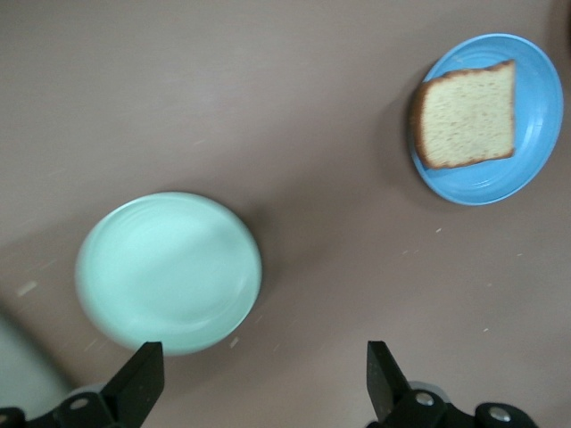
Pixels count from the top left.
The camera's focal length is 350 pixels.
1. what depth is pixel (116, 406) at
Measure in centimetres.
11.2 centimetres.
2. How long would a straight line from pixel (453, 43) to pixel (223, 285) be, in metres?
0.404 metres.
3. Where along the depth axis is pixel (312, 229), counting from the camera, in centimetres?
43.9 centimetres.
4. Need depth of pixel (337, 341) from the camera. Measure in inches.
19.2 inches.
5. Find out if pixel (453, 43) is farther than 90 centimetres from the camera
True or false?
False.
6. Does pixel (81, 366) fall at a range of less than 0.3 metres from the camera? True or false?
False.
